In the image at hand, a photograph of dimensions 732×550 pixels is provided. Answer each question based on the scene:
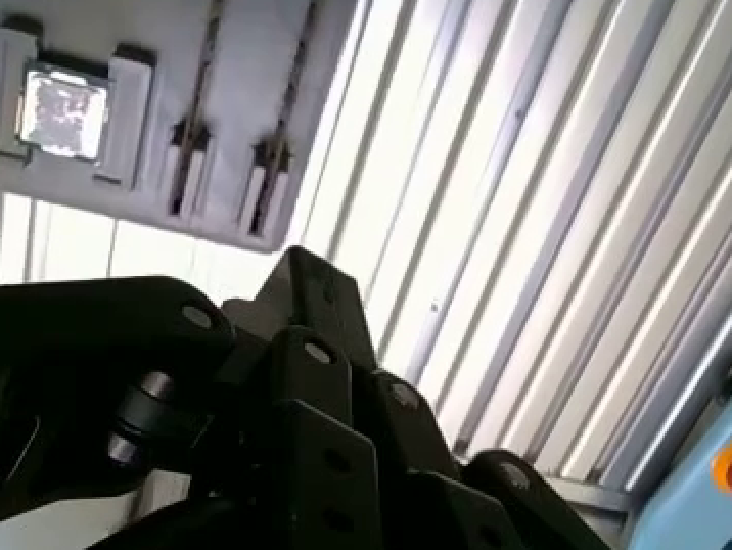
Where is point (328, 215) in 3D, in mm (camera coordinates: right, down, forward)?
(-18, -27, 378)

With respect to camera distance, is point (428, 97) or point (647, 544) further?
point (647, 544)

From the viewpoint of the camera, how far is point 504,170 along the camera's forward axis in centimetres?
37.5

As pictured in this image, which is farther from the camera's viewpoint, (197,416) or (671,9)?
(671,9)

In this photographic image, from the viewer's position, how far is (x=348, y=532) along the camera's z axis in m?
0.080

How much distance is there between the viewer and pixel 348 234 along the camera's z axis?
0.383 m

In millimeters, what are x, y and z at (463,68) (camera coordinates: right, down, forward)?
(40, -86, 353)

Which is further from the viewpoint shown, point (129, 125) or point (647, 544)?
point (647, 544)

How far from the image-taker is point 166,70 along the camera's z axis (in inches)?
13.13

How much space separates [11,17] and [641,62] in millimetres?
260

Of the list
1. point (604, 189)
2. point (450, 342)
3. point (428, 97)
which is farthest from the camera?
point (450, 342)

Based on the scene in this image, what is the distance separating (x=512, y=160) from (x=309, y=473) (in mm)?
305

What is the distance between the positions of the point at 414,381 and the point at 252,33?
0.631ft

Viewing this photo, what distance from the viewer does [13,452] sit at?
88mm

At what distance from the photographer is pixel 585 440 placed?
1.472 ft

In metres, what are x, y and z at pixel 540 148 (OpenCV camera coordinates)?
(0.076, -0.055, 0.372)

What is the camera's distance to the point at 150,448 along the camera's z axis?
104 mm

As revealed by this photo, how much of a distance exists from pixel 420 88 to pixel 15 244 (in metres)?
0.199

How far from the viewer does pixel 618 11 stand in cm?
34.8

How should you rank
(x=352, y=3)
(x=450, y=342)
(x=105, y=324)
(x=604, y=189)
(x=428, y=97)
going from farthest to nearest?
(x=450, y=342), (x=604, y=189), (x=428, y=97), (x=352, y=3), (x=105, y=324)

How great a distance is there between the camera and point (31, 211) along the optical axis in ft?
1.190

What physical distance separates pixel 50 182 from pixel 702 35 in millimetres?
282

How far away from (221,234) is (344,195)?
0.059 meters
